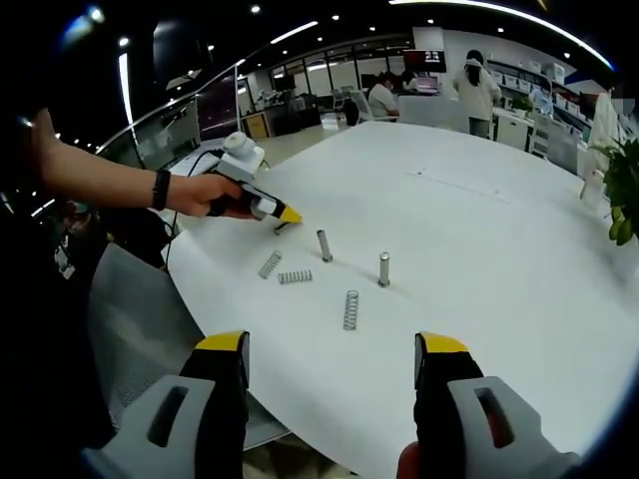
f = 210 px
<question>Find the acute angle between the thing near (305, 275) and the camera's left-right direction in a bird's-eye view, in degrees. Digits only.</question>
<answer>2</answer>
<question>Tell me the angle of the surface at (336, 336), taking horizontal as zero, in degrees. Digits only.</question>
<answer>0</answer>
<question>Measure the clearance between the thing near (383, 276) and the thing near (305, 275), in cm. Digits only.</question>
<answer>9.9</answer>
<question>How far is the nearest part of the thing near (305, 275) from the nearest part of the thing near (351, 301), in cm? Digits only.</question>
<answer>6.3</answer>
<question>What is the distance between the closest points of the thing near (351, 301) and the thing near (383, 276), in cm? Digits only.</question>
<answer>3.1</answer>
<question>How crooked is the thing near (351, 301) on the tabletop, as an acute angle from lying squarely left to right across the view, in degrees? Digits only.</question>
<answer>80</answer>
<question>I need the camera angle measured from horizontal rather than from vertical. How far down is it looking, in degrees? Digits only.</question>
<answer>41</answer>
